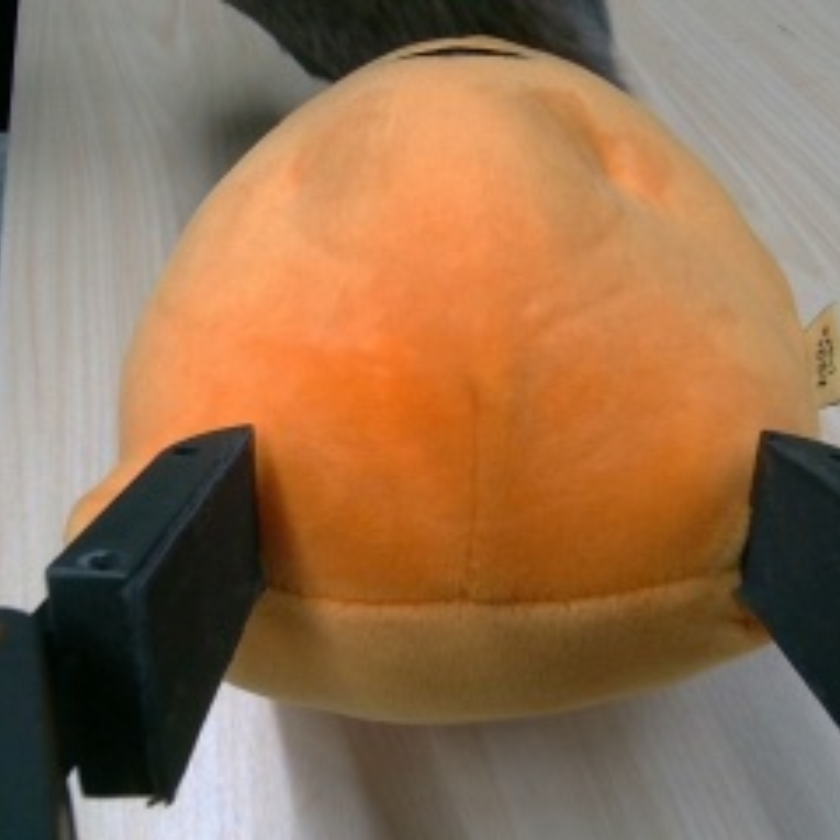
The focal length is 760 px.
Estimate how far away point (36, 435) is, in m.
0.211
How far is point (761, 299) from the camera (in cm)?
11.3
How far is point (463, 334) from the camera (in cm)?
9.0
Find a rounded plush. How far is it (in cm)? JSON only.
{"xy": [474, 299], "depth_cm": 9.0}
